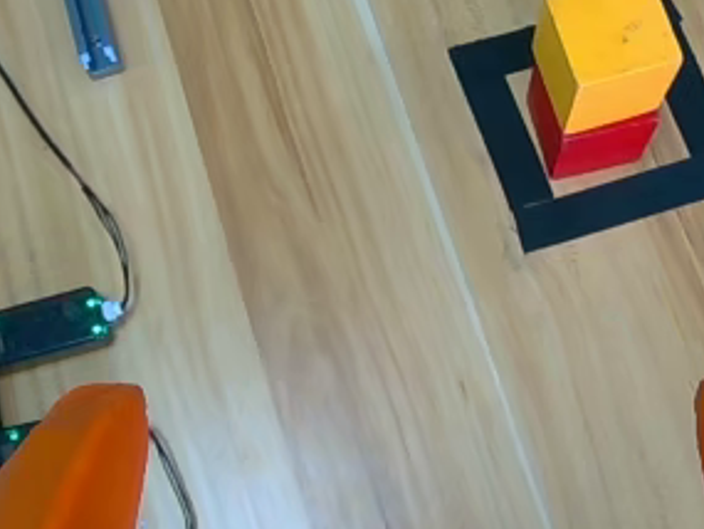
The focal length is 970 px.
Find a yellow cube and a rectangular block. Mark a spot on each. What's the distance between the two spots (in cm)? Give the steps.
Yellow cube: pixel (608, 55), depth: about 34.3 cm
Rectangular block: pixel (579, 154), depth: about 39.7 cm
Difference in the image plane: about 2.4 cm
Depth difference = 39.7 - 34.3 = 5.4 cm
Distance = sqrt(difference in the image plane^2 + depth difference^2) = sqrt(2.4^2 + 5.4^2) = 5.9 cm
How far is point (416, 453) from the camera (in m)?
0.39
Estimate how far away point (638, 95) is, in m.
0.36
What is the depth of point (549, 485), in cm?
39.0
